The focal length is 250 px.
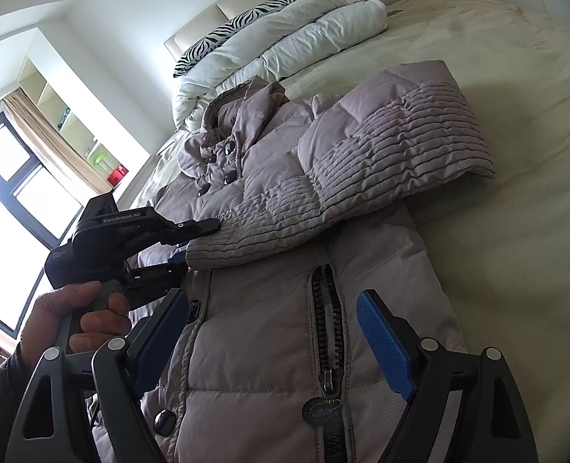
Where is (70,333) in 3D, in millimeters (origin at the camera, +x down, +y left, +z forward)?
(86, 173, 136)

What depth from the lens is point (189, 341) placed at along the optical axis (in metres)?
0.193

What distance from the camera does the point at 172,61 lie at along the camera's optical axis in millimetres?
1518

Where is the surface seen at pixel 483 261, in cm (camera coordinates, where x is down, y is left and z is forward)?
(2.1, -13.2, 12.7)

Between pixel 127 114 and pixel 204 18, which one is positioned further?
pixel 127 114

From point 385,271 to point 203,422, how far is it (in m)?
0.162

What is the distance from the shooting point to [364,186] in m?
0.167

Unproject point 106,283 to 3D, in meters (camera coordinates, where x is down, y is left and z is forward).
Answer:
(0.048, 0.160, 0.181)

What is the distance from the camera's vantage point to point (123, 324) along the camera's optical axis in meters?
0.167

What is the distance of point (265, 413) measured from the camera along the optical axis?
0.400 feet

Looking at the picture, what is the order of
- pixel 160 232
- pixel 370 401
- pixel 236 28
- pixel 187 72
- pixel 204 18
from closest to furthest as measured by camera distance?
pixel 370 401
pixel 160 232
pixel 236 28
pixel 187 72
pixel 204 18

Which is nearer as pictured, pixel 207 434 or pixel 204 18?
pixel 207 434

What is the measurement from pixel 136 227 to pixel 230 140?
0.994 ft

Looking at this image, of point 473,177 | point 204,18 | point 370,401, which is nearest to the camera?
point 370,401

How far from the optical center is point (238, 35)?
0.705 metres

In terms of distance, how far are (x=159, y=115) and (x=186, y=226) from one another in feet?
7.221

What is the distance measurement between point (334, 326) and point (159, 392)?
0.165 meters

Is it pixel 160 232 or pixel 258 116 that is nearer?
pixel 160 232

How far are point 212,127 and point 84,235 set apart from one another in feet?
1.493

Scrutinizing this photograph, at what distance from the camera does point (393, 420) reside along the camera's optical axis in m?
0.087

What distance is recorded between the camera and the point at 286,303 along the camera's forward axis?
176 millimetres

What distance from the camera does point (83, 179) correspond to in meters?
1.745

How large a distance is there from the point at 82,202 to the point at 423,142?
2.677 m
